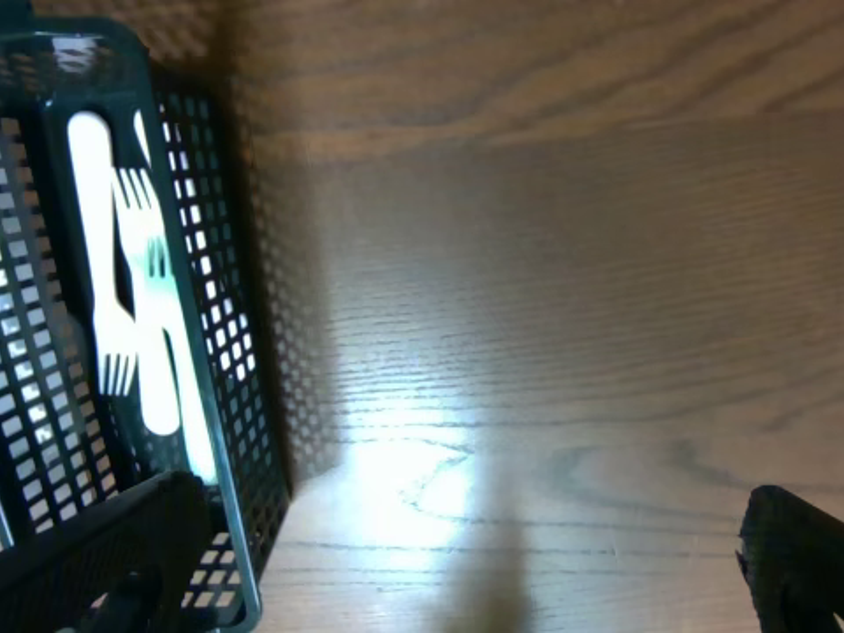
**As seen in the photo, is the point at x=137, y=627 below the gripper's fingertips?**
Yes.

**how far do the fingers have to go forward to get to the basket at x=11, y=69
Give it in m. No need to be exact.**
Roughly 0.20 m.

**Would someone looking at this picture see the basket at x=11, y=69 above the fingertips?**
Yes.

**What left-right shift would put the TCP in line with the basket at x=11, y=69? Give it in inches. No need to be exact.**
8 in left or so.

